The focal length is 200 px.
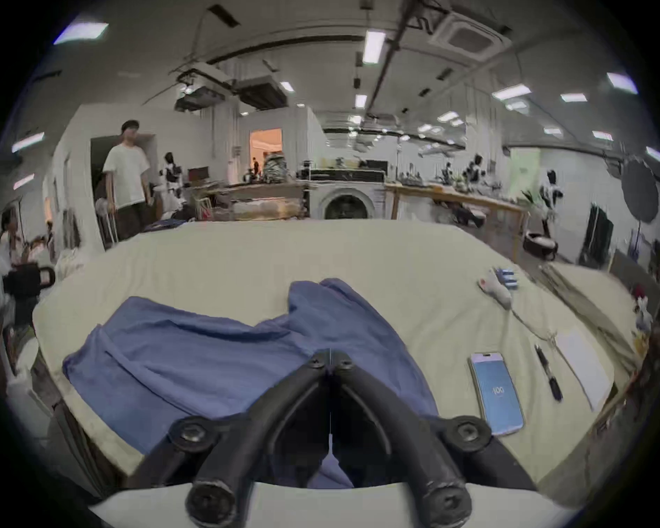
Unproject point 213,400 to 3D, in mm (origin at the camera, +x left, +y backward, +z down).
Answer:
(162, -202, 190)

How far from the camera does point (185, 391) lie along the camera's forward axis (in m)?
0.20

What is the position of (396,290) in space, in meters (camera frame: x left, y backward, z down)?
(-0.159, -0.456, 0.063)

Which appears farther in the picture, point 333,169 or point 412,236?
point 333,169

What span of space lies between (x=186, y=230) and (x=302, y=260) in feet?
2.74

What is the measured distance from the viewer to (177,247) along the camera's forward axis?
693 mm

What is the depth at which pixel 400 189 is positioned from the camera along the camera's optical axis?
1.47 meters

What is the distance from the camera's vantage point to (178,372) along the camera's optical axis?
0.744ft

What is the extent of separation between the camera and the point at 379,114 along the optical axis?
21.661ft

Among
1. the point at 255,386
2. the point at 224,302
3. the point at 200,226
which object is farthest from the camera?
the point at 200,226

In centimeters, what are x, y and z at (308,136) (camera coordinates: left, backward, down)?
(70.7, -555.3, -411.8)

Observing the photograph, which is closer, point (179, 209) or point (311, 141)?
point (179, 209)

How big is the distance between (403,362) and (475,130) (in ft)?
24.65

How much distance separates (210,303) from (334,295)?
28.5 centimetres

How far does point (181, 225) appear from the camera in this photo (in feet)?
3.42

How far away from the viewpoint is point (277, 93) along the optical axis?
168.83 inches

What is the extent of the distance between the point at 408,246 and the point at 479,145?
688.1 cm

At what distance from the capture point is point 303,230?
0.90 metres

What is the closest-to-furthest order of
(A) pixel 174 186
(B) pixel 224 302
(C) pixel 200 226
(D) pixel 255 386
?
(D) pixel 255 386 < (B) pixel 224 302 < (C) pixel 200 226 < (A) pixel 174 186

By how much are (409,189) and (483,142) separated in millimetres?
6048

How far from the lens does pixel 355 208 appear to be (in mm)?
1572

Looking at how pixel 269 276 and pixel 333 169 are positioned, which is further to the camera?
pixel 333 169

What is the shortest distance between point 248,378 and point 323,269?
358 mm
